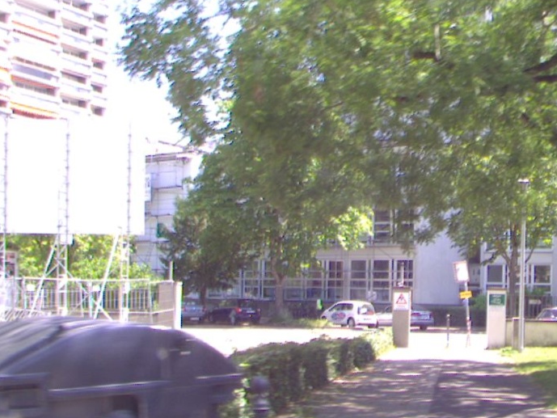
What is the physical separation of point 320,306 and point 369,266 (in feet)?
15.4

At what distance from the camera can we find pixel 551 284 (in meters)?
52.8

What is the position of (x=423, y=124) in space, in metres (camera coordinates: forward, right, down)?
(8.96, 1.64, -0.92)

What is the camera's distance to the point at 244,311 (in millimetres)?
44930

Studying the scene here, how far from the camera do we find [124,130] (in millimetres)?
26848

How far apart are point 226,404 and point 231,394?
48mm

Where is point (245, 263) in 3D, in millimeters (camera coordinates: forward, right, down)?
(52385, -2026, 3416)

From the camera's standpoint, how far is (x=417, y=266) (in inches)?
2032

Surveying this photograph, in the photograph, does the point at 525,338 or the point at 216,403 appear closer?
the point at 216,403

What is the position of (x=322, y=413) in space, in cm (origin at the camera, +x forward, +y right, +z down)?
(930, 53, 233)

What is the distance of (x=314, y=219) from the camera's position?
52.3 feet

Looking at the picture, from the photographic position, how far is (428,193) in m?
18.3

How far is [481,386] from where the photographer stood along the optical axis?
1213 cm

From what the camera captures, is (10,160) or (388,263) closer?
(10,160)

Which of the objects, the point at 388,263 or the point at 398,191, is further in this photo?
the point at 388,263

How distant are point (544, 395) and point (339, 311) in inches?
1346

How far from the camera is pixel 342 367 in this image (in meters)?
14.3

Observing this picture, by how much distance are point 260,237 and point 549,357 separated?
1210 inches

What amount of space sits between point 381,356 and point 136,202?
10.1m

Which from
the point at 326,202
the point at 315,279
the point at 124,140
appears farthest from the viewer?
the point at 315,279

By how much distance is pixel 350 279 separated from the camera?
180 ft

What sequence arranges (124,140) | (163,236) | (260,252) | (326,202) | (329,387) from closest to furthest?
(329,387) < (326,202) < (124,140) < (260,252) < (163,236)

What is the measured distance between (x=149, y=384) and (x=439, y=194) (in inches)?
634
